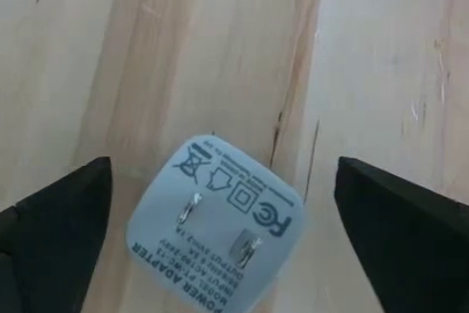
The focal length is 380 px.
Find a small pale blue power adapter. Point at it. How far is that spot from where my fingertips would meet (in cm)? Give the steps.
Where the fingertips would meet: pixel (232, 176), depth ≈ 10.9 cm
Small pale blue power adapter: pixel (215, 228), depth ≈ 7.9 cm
Ahead = object depth − fingertip depth = 7.9 − 10.9 = -3.0 cm
Right of the fingertips ≈ -0.6 cm
Down from the fingertips ≈ 0.6 cm
Straight-line distance = √(ahead² + right² + down²) = √((-3.0)² + (-0.6)² + 0.6²) = 3.1 cm
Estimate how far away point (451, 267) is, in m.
0.068
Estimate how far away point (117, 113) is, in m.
0.127
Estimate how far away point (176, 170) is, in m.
0.083
